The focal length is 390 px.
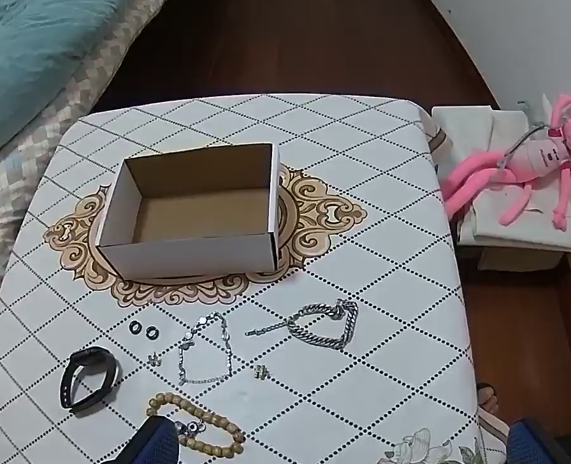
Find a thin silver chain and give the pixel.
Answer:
(207,351)

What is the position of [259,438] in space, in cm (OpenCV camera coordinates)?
(-2.8, 18.3, 31.8)

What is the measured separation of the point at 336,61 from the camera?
1437mm

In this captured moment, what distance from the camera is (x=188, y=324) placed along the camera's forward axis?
385 millimetres

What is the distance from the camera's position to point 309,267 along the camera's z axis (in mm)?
415

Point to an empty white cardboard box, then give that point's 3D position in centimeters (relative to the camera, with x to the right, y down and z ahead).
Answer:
(193, 257), at (-9.1, 2.3, 38.3)

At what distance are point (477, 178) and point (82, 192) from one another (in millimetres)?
755

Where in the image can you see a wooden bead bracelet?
(204, 419)

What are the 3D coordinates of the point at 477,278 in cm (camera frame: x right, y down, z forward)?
(46.9, 10.2, 87.9)

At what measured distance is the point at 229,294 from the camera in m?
0.40

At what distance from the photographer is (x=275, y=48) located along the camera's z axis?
1.51 m

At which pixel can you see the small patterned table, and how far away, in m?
[378,231], 0.437 m

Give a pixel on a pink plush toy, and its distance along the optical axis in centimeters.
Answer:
(531,161), 76.8 centimeters

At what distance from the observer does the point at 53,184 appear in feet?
1.70

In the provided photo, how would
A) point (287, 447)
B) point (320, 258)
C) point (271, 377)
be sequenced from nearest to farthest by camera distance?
point (287, 447) → point (271, 377) → point (320, 258)

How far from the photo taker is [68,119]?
63.7 centimetres

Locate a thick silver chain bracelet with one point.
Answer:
[324,324]

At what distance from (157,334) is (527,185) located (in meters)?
0.85

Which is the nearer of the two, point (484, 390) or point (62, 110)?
point (62, 110)

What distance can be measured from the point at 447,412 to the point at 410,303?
11.9cm

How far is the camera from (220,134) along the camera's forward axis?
54.1 centimetres

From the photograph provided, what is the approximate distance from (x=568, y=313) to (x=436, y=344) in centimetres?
69.6

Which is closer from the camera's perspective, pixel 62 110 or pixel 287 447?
pixel 287 447
